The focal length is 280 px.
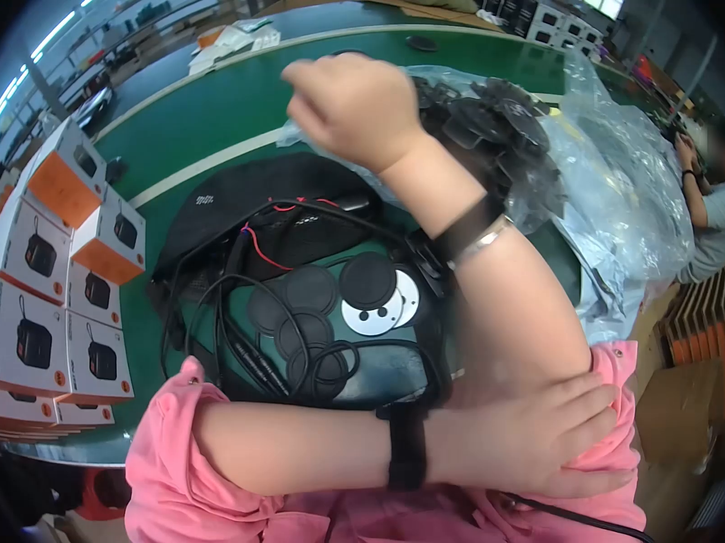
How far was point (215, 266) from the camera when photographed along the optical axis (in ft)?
0.97

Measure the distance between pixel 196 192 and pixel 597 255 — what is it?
1.777 ft

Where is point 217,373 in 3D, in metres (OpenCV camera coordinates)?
(-0.148, 0.103, 0.242)

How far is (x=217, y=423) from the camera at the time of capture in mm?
146

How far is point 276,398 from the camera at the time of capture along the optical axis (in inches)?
9.80

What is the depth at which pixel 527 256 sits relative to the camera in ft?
0.57

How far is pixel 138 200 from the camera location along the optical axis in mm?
332

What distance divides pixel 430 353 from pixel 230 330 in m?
0.21

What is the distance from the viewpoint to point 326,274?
0.30 meters

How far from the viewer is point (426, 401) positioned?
0.26m

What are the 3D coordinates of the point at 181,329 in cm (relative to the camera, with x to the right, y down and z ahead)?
(-21.8, 6.9, 27.9)

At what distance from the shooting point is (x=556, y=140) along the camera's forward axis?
0.31 meters

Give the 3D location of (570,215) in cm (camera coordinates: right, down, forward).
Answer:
(29.8, -8.2, 31.2)

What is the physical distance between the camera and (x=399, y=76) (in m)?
0.16
